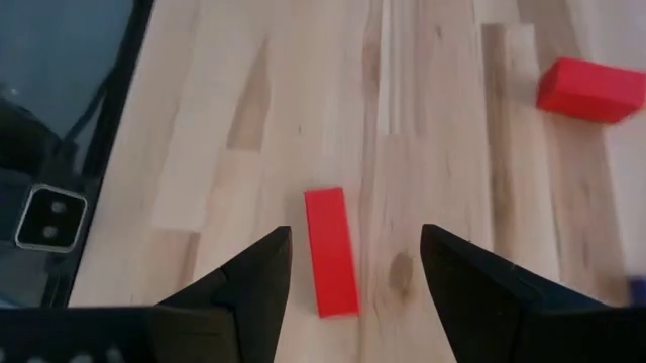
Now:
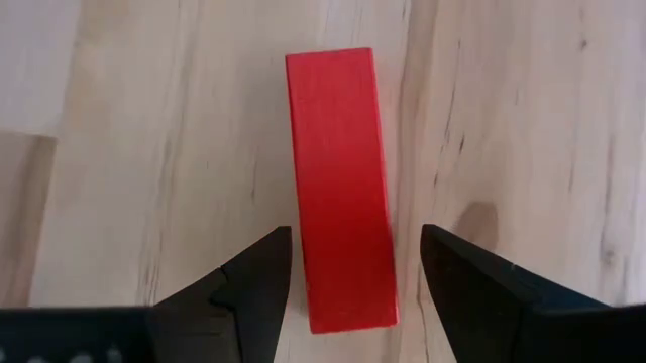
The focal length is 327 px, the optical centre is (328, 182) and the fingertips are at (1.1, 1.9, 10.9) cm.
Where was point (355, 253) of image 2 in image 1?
[337, 276]
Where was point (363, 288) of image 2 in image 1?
[341, 293]
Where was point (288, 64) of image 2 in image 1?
[305, 194]
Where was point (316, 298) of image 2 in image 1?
[319, 298]
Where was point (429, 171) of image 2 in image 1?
[376, 237]
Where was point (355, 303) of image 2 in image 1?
[338, 300]
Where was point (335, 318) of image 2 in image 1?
[330, 308]
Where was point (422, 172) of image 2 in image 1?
[372, 238]
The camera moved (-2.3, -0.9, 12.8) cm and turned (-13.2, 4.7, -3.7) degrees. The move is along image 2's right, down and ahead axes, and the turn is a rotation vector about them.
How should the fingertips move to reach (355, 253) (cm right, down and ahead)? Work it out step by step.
Same point in image 1: (337, 276)
Lens distortion: small
Without the rotation = (337, 276) rotated by (13.2, -4.7, 3.7) degrees = (307, 198)
Shift in y = 198 - 253 = -55 px
Pixels from centre = 198 - 182 = 16 px
Depth = (focal length * move down - pixels from centre * move ahead) / shift = (327 * (-0.9) - 16 * 12.8) / (-55) = (-294.3 - 204.8) / (-55) = -499.1 / (-55) = 9.1 cm
Right of the camera = (x - centre x) * depth / focal length = (355 - 328) * 9.1 / 327 = 0.8 cm
Down from the camera = (y - centre y) * depth / focal length = (253 - 182) * 9.1 / 327 = 2.0 cm
Offset = (right, down, depth) - fingertips = (0.8, 2.0, 9.1) - (1.1, 1.9, 10.9) = (-0.3, 0.1, -1.8) cm
Between the fingers? yes
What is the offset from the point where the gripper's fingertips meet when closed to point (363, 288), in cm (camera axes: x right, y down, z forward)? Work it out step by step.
Same point in image 1: (341, 293)
Lens distortion: small
Without the rotation = (341, 293) rotated by (13.2, -4.7, 3.7) degrees = (310, 214)
Shift in y = 214 - 288 = -74 px
Pixels from centre = 214 - 182 = 32 px
Depth = (focal length * move down - pixels from centre * move ahead) / shift = (327 * (-0.9) - 32 * 12.8) / (-74) = (-294.3 - 409.6) / (-74) = -703.9 / (-74) = 9.5 cm
Right of the camera = (x - centre x) * depth / focal length = (363 - 328) * 9.5 / 327 = 1.0 cm
Down from the camera = (y - centre y) * depth / focal length = (288 - 182) * 9.5 / 327 = 3.1 cm
Offset = (right, down, depth) - fingertips = (1.0, 3.1, 9.5) - (1.1, 1.9, 10.9) = (-0.1, 1.2, -1.4) cm
Between the fingers? yes
